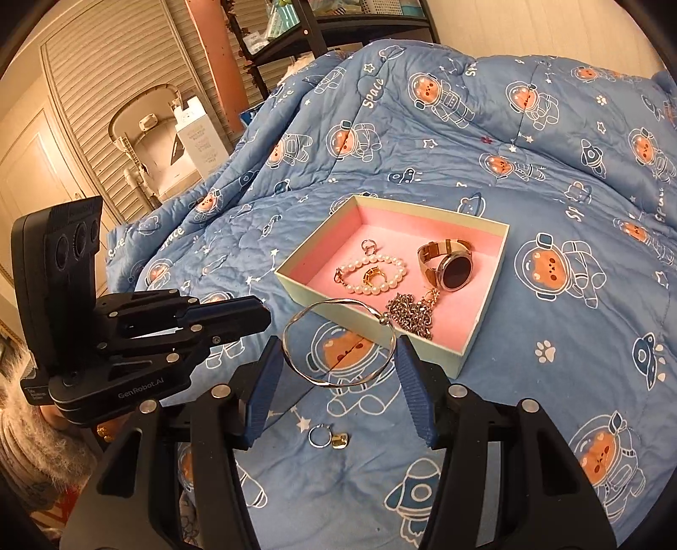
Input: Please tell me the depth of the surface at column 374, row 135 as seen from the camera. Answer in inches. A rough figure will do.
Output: 17
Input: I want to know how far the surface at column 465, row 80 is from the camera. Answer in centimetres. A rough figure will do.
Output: 35
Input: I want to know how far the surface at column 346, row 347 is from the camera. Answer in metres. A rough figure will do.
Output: 0.24
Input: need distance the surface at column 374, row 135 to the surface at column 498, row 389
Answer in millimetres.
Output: 450
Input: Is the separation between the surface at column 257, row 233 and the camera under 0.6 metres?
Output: yes
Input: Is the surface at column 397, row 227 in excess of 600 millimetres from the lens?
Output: no
